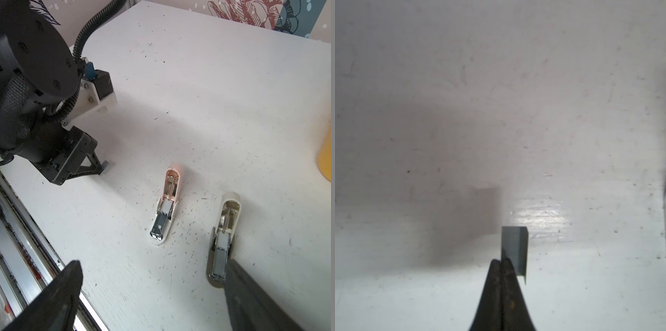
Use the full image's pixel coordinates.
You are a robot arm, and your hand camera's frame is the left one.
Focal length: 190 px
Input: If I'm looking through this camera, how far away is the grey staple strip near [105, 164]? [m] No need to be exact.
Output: About 0.35 m.
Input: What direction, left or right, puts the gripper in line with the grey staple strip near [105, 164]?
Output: Left.
